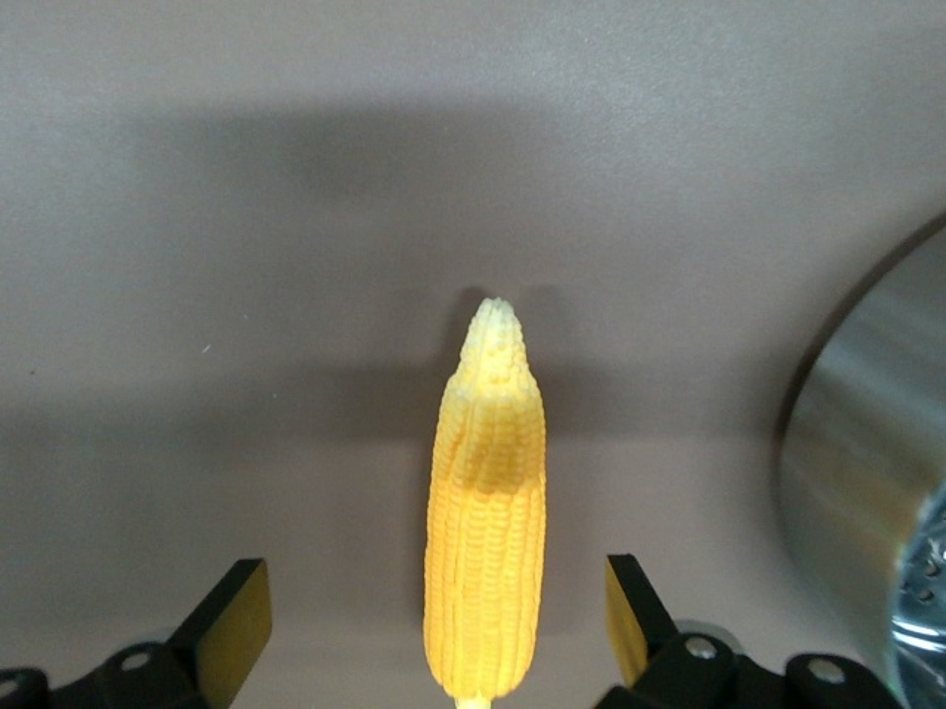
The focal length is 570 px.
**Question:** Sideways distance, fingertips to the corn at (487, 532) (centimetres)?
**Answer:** 1.5 centimeters right

